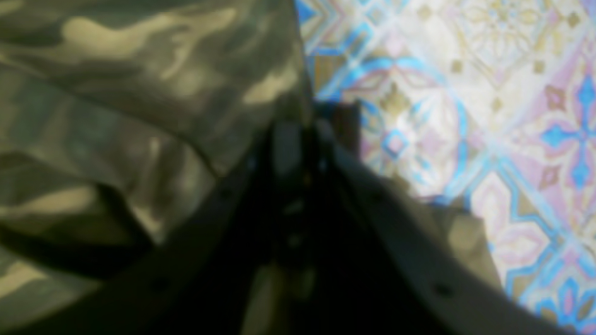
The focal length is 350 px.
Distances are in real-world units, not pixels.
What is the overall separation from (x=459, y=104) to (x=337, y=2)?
3.35 inches

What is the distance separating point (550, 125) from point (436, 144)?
7.5 centimetres

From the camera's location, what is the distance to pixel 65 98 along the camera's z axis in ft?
0.43

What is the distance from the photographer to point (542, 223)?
0.21 m

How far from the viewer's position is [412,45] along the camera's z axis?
174 millimetres

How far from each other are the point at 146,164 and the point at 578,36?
241 millimetres

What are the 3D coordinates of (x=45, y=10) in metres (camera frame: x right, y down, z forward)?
(-0.095, -0.059, 0.128)

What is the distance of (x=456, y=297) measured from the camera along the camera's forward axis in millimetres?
57

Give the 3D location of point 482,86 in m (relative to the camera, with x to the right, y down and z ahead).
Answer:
(0.100, -0.044, 0.187)

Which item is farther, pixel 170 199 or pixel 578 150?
pixel 578 150

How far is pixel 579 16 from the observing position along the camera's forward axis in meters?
0.19

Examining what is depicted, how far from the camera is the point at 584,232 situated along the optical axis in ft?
0.72

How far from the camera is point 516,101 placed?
0.19m

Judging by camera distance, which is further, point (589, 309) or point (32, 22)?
point (589, 309)

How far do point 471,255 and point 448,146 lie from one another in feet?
0.22

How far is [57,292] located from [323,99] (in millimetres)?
139

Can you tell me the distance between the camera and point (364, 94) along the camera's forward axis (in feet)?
0.57

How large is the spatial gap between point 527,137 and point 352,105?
109mm

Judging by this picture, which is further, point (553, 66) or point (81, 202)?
point (553, 66)

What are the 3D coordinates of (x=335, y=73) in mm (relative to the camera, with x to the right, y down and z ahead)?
(18, -46, 168)

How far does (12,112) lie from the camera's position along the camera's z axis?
127 mm
